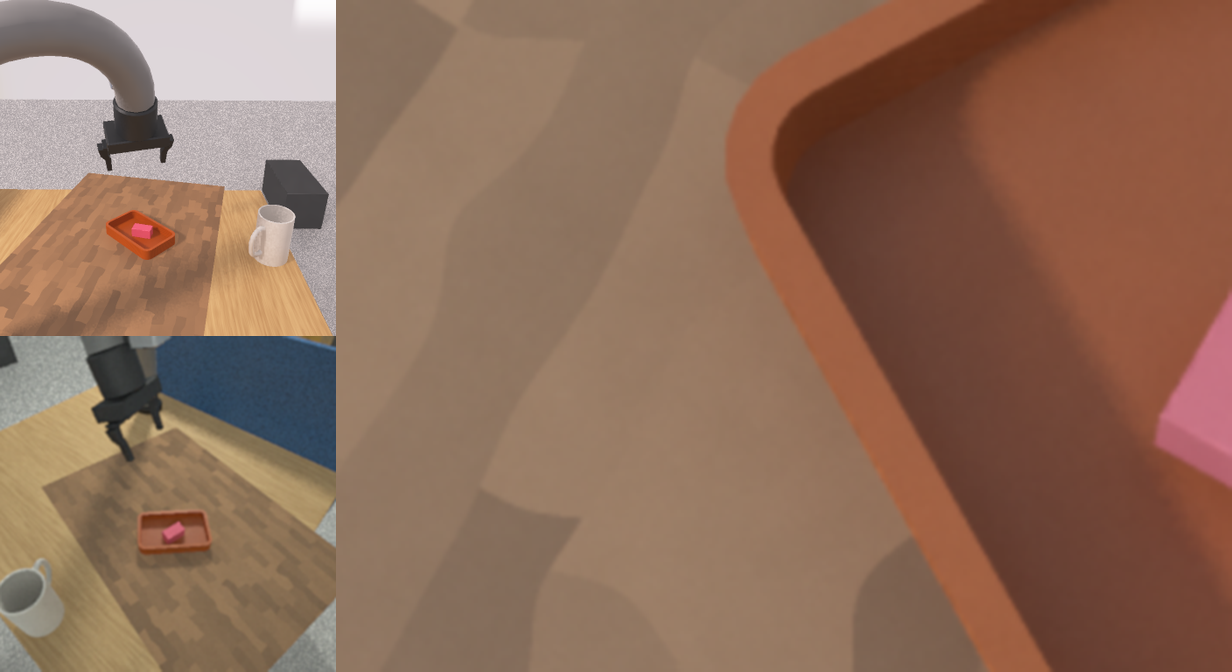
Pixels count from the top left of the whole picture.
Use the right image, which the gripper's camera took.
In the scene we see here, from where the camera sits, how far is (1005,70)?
0.366 metres

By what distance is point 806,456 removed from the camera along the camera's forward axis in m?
0.361

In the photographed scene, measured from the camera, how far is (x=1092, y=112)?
364 mm

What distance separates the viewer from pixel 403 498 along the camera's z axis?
36.5 cm

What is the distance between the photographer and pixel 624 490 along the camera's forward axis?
36.2 centimetres

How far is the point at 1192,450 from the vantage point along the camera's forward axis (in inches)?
13.47

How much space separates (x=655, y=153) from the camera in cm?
37.1
